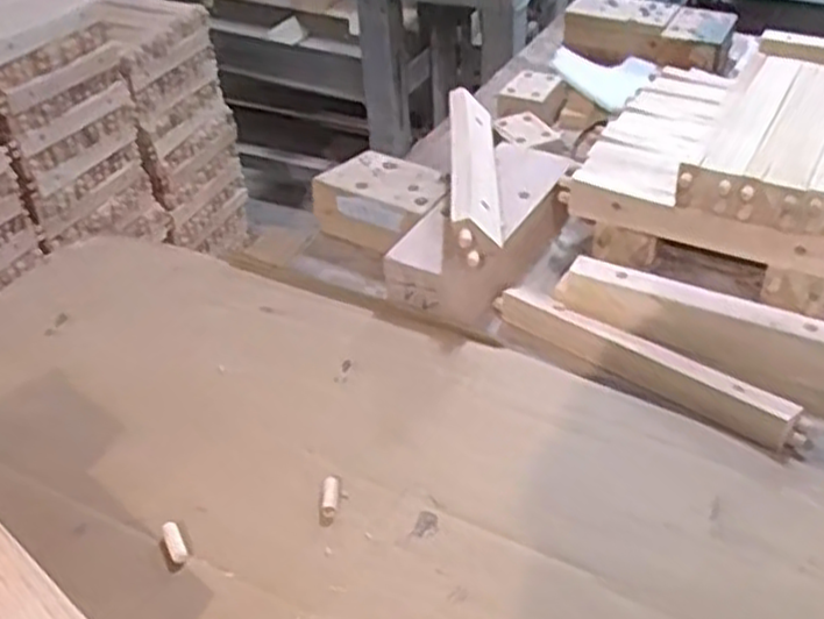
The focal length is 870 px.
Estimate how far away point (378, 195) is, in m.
0.83
